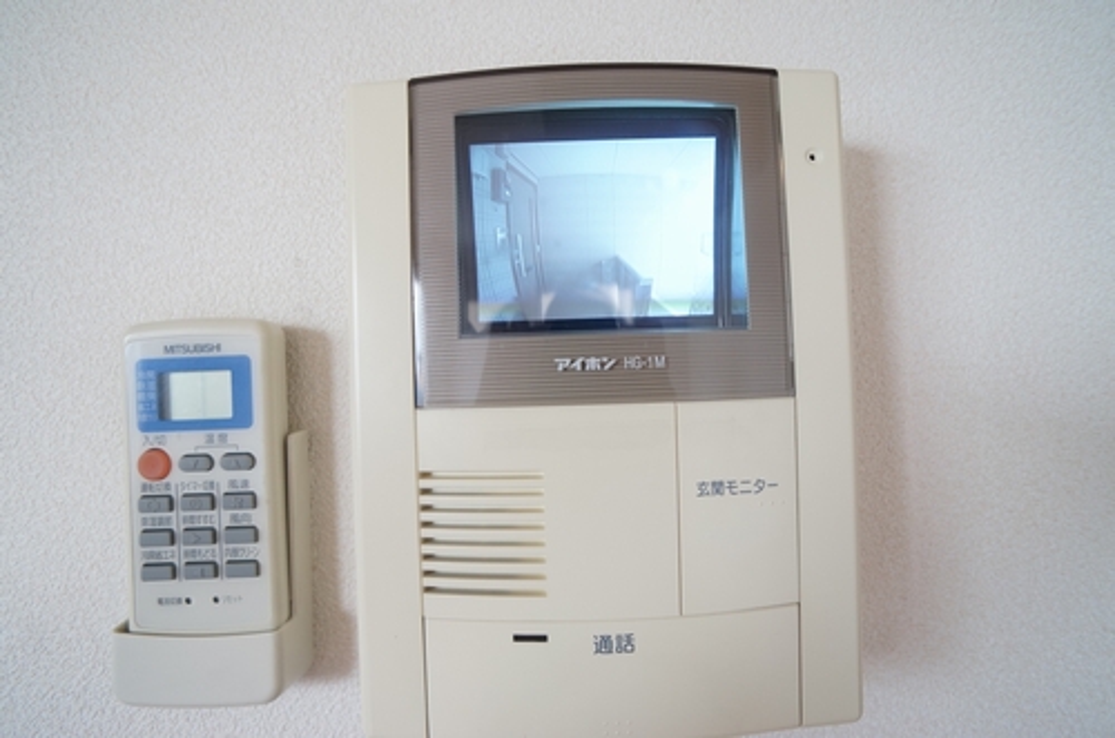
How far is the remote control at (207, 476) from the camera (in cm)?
28.4
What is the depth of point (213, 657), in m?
0.27
